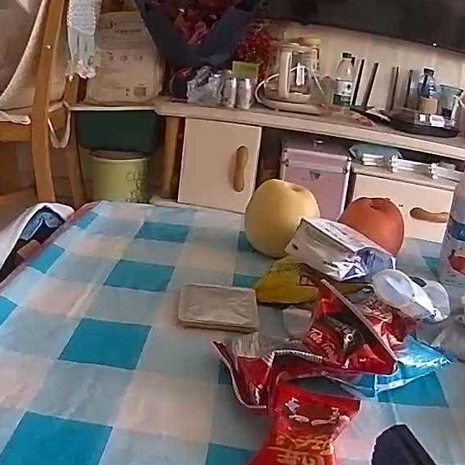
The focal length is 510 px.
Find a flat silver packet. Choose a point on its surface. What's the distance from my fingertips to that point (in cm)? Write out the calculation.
Where the fingertips would meet: pixel (167, 425), depth ≈ 13.1 cm
Flat silver packet: pixel (218, 306), depth ≈ 40.7 cm
Forward = object depth - fingertip depth = 40.7 - 13.1 = 27.6 cm
Right of the fingertips ≈ 4.0 cm
Down from the fingertips ≈ -2.4 cm
Distance = √(forward² + right² + down²) = √(27.6² + 4.0² + (-2.4)²) = 28.0 cm
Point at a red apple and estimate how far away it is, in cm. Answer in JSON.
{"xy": [376, 222], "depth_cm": 48.5}
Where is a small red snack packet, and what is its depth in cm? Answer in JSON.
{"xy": [302, 437], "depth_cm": 25.5}
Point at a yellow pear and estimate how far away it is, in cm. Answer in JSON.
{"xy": [279, 218], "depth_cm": 48.5}
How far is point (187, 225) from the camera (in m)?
0.582
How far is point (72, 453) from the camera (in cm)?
26.9
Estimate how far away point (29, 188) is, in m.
2.028
